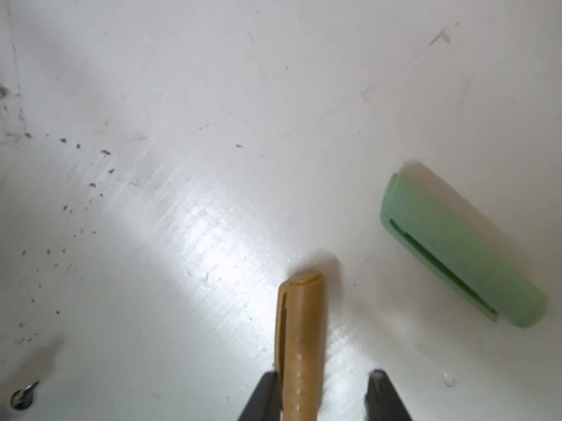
What's the offset between my fingertips and the pale green cap at 461,254, per axis of my own frame? Answer in a sentence.
It needs 1.7 inches right, 1.2 inches up and 0.8 inches forward.
How far past the fingertips, in the pointing direction, is the tan-brown cap at 299,355? Tell me briefly.
Close to 0.7 inches.
Lateral shift needed to align the end effector with the tan-brown cap at 299,355? Tell me briefly.
0.3 inches left.
